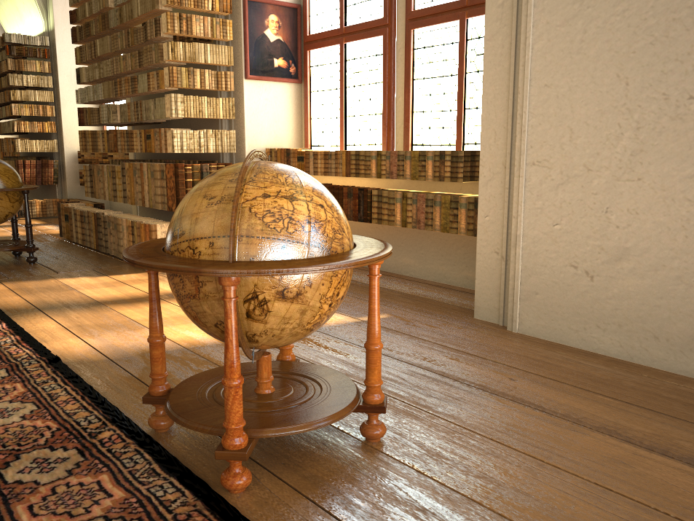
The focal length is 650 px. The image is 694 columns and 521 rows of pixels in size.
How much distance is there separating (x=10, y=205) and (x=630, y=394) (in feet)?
24.6

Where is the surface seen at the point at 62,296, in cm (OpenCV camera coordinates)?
(-284, 36, 646)

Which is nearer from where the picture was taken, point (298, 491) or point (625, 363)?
point (298, 491)

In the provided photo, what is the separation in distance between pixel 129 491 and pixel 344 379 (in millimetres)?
1201

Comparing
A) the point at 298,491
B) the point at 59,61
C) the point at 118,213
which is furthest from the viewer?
the point at 59,61

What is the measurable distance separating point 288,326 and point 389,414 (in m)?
1.03

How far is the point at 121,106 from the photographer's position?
29.9ft

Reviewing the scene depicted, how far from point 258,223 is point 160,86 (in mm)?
5830

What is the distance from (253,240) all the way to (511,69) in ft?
10.5

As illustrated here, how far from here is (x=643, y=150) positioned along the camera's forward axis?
4.24m

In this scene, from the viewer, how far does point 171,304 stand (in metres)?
6.15

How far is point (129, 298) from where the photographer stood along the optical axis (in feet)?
21.1

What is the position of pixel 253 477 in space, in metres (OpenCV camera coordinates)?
(-0.42, 0.97, 2.87)

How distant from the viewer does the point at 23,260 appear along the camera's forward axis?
28.4 feet

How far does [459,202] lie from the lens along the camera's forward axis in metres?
5.98

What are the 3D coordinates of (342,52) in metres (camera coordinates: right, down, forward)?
(-0.05, -2.52, 7.90)

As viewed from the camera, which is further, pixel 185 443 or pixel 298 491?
pixel 185 443

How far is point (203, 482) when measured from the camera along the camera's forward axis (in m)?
2.78

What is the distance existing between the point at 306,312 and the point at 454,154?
3.51m

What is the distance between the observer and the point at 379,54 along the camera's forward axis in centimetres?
751

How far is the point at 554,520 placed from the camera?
254 centimetres

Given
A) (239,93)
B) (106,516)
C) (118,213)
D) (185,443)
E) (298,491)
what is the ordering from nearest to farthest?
(106,516)
(298,491)
(185,443)
(239,93)
(118,213)

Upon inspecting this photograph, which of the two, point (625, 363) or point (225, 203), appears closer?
point (225, 203)
